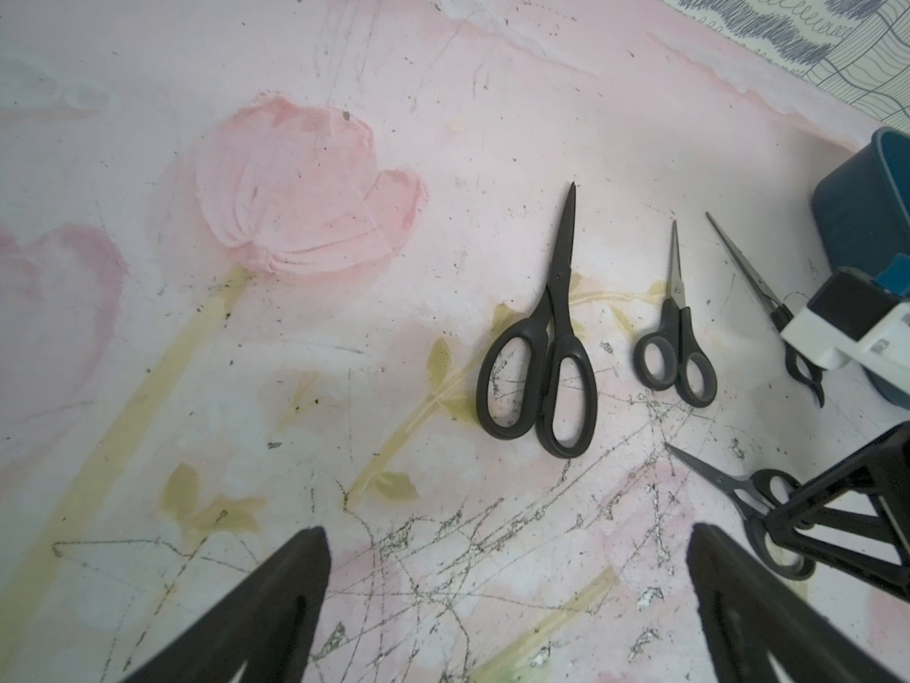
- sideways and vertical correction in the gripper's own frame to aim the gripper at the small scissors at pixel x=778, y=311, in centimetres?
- Shift 21.6 cm to the right and 3.6 cm down.
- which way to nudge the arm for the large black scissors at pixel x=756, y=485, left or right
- Right.
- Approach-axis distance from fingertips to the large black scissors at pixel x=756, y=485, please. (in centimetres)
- 11.6 cm.
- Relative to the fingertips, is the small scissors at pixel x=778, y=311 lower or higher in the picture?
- The small scissors at pixel x=778, y=311 is higher in the picture.
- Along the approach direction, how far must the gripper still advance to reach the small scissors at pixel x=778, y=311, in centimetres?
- 21.7 cm ahead.
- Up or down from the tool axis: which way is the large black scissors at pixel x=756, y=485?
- The gripper should go down.
